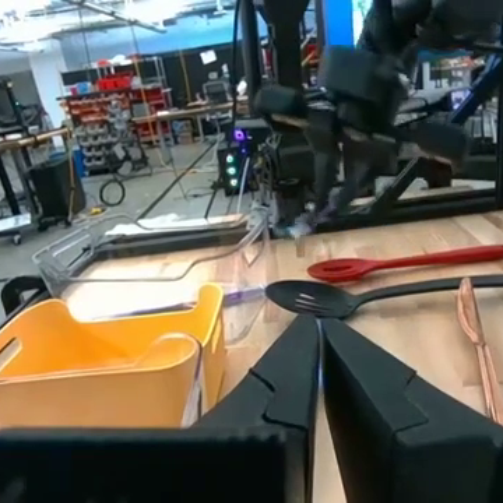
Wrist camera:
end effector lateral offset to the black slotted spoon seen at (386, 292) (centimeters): right 10.9
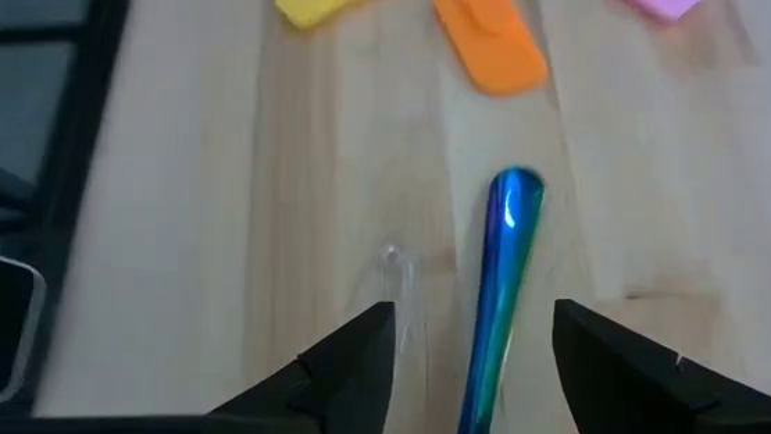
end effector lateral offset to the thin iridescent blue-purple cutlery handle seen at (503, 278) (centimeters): right 1.0
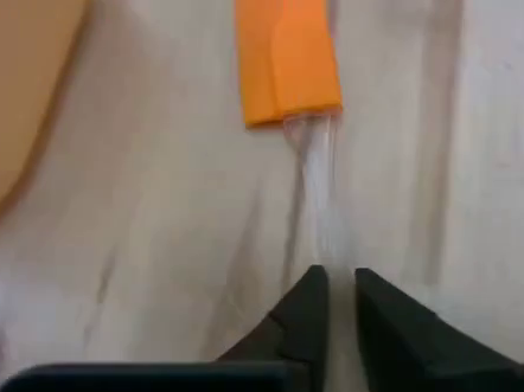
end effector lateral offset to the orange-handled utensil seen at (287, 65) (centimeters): left 1.6
